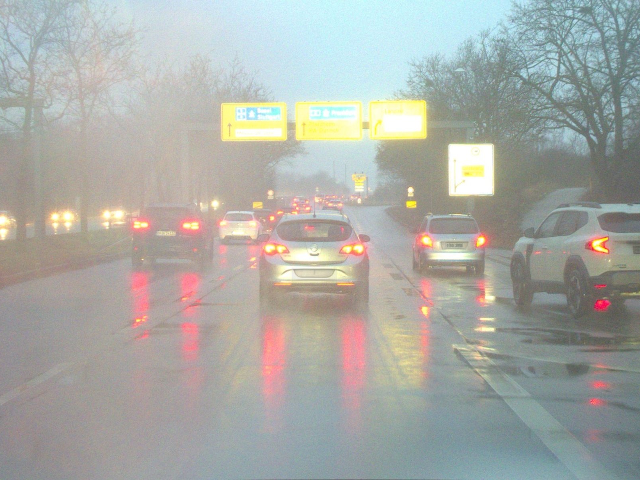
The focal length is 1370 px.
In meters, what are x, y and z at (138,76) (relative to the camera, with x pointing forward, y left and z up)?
(72.08, 9.53, 8.52)

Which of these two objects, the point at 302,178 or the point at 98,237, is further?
the point at 302,178

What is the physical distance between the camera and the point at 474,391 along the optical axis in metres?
72.6

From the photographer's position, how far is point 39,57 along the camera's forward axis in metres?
47.8

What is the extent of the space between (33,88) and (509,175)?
32103 millimetres

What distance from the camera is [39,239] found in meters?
47.7

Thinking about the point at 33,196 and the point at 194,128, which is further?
the point at 194,128

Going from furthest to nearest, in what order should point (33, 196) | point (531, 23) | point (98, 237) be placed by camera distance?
point (531, 23), point (98, 237), point (33, 196)

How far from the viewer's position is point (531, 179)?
7250 cm

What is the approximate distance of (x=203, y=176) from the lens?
72.8 meters

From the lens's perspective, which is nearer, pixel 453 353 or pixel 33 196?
pixel 33 196

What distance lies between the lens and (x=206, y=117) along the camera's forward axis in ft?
238

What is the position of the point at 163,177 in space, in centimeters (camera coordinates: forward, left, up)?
(7265, 827, 331)

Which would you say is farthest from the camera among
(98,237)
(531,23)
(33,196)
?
(531,23)

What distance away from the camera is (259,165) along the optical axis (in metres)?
72.9

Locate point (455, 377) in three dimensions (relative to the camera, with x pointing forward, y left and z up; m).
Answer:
(72.60, -7.18, -7.26)

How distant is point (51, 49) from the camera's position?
47.2 meters

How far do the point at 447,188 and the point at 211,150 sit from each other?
12701 mm

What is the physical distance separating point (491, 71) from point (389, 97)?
5.57 meters

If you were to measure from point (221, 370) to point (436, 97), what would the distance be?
60.2 feet

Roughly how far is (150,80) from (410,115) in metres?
13.8

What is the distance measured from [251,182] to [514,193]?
46.0 feet

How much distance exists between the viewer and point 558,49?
71656 mm
